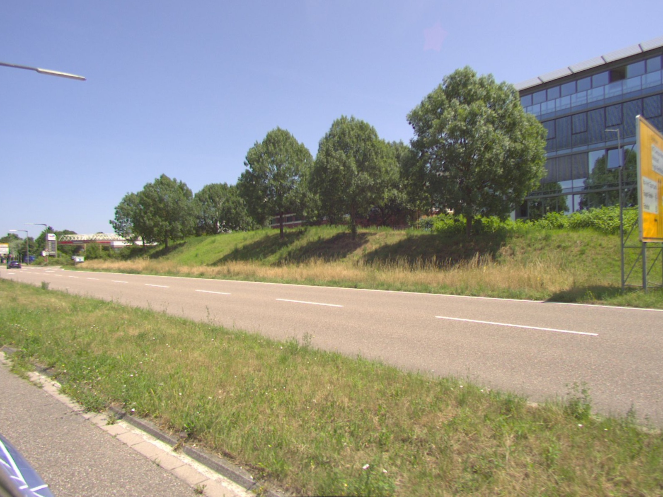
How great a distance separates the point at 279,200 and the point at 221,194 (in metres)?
35.6

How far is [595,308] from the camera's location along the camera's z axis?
31.5 feet

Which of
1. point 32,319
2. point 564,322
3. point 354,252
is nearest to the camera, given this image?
point 564,322

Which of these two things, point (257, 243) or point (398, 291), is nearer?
point (398, 291)

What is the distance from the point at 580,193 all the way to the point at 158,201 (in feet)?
163

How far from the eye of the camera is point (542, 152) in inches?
853

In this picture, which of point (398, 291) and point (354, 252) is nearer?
point (398, 291)

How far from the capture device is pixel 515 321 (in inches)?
315

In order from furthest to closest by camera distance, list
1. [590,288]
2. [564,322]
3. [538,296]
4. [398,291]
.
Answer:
1. [398,291]
2. [590,288]
3. [538,296]
4. [564,322]

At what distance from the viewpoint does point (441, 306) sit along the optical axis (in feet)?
35.5

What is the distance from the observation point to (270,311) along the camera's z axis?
11046 millimetres

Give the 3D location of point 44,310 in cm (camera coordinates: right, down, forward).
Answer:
(-759, 159, 1095)

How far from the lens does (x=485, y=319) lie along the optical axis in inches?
343

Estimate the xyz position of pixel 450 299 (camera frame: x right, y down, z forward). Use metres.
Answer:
(3.47, 1.45, 12.08)

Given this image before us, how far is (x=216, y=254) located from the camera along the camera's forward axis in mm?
45329

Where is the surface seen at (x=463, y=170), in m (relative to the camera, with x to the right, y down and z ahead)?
(8.19, -4.73, 25.56)

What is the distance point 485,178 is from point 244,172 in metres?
22.7

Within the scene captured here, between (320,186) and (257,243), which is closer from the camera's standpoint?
(320,186)

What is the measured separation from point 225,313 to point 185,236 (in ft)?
181

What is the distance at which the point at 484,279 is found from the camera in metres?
14.2

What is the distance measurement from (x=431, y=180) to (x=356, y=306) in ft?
43.7

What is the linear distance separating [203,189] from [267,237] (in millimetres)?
32777

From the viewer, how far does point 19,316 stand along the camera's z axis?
400 inches
